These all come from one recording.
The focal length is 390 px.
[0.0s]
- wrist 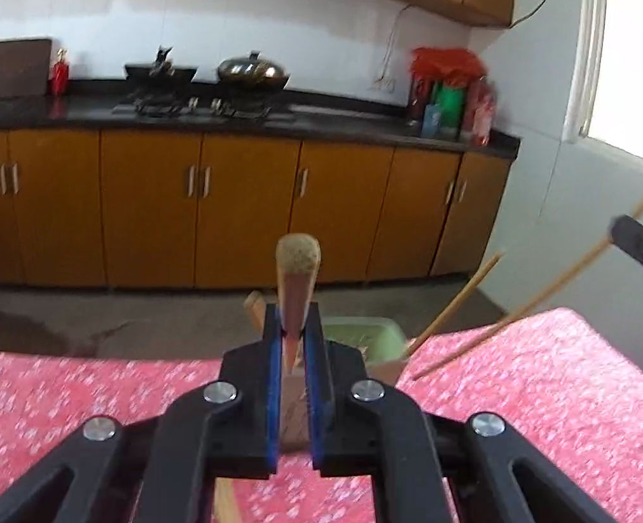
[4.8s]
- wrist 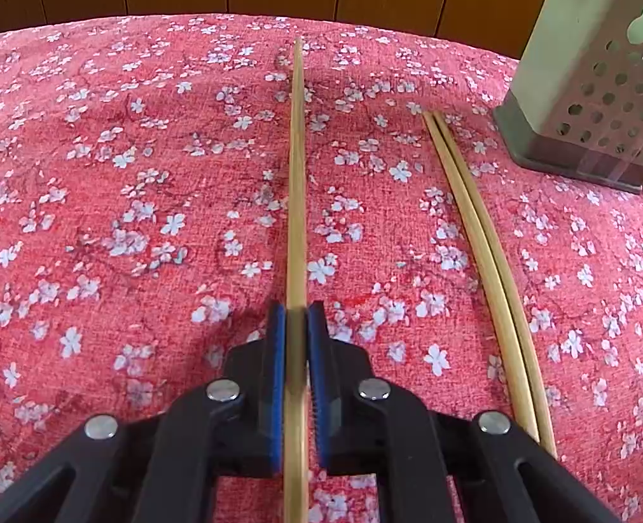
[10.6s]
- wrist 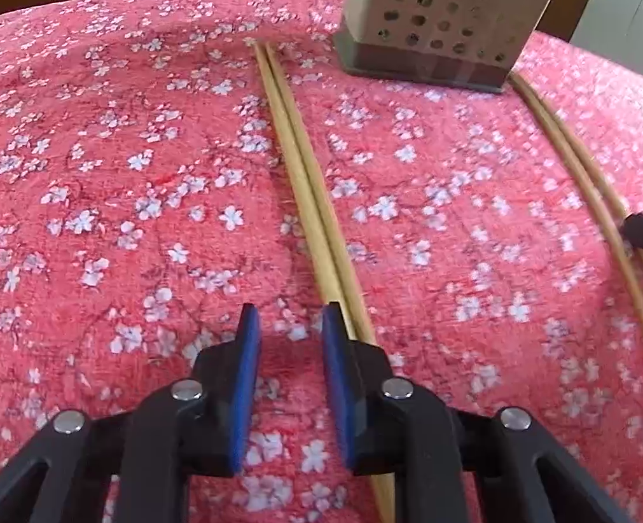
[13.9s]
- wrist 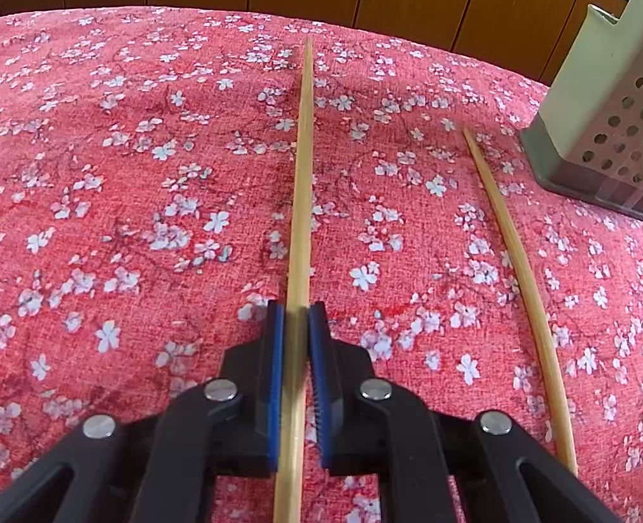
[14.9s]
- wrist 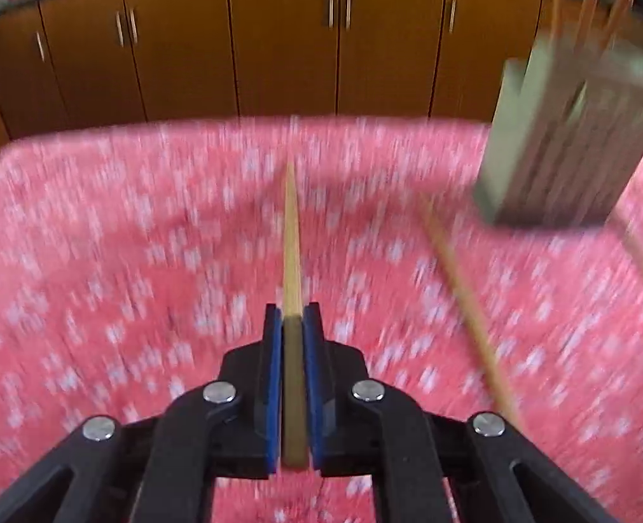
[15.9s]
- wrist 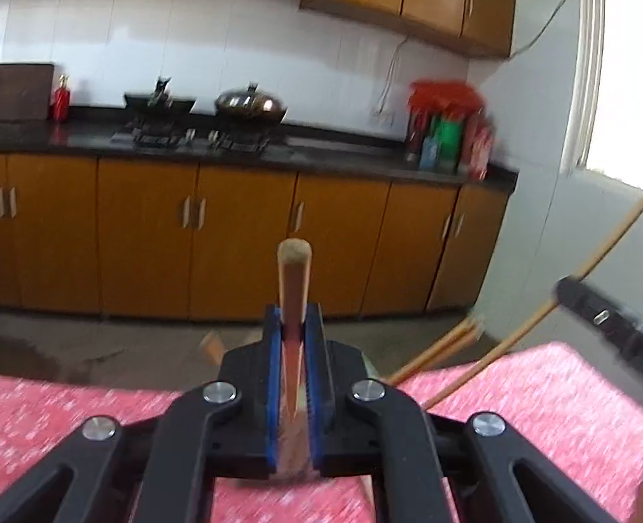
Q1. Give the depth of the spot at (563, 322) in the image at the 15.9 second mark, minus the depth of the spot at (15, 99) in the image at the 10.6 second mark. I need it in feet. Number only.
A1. 4.8

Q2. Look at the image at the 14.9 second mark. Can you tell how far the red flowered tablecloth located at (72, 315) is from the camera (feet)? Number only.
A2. 0.7

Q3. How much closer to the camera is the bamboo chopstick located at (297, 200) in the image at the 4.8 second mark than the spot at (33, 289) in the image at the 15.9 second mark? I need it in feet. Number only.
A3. 3.8

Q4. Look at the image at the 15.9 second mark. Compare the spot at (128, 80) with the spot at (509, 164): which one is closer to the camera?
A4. spot at (128, 80)

